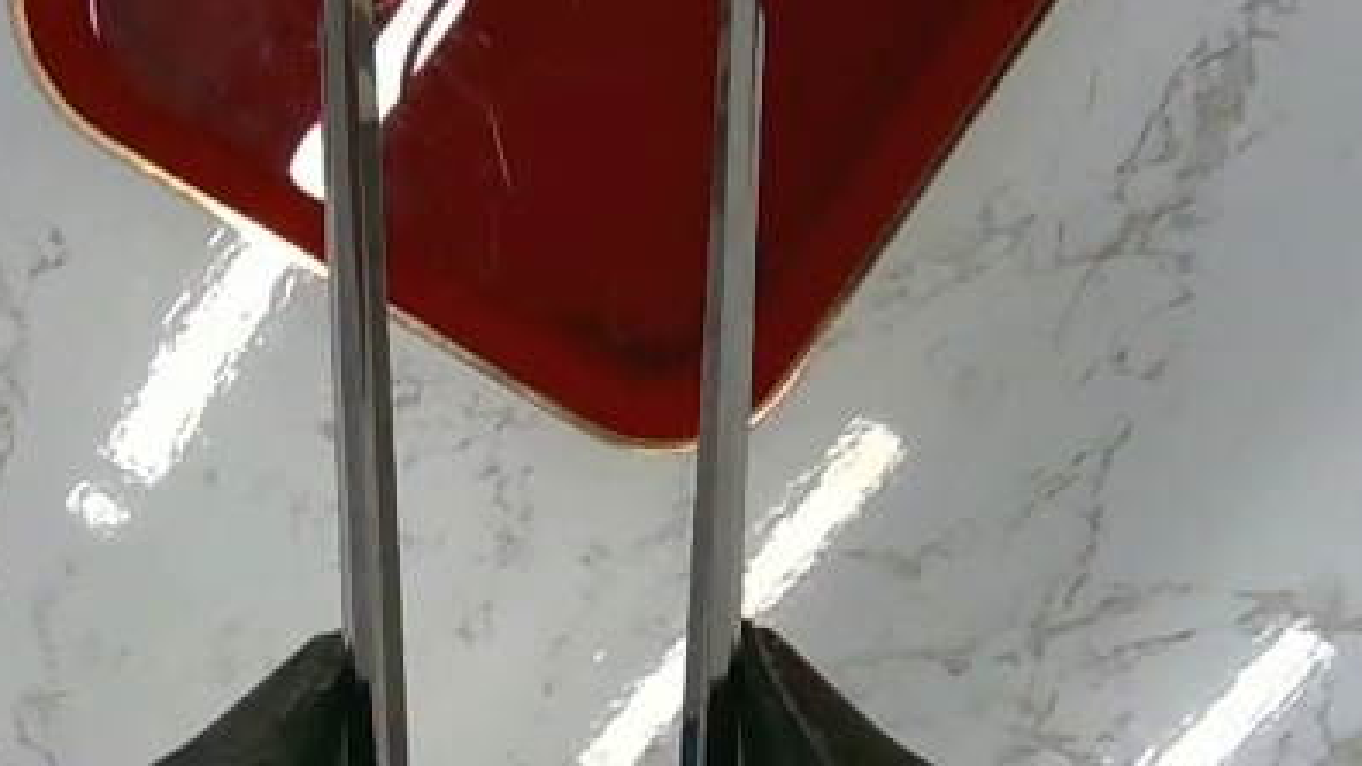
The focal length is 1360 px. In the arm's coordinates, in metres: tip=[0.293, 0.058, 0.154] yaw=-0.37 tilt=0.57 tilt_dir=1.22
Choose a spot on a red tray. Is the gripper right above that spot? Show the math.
Red tray: pixel (570, 181)
Spot straight below the gripper: (554, 397)
Offset right in the image ≈ 0.002 m
Offset up in the image ≈ 0.042 m
Image right, in the arm's axes = (cos(yaw), sin(yaw)) = (cos(-0.37), sin(-0.37)) = (0.932, -0.362)
Image up, in the arm's axes = (-sin(yaw), cos(yaw)) = (0.362, 0.932)
Move = offset right × image right + offset up × image up = 0.002 × (0.932, -0.362) + 0.042 × (0.362, 0.932) = (0.017, 0.038) m
Goal = tip + move = (0.293, 0.058) + (0.017, 0.038) = (0.310, 0.096) m
Length of the move = √(0.017² + 0.038²) = 0.042 m
Lined up (within 0.02 m)? 0.042 ≥ 0.02, so no
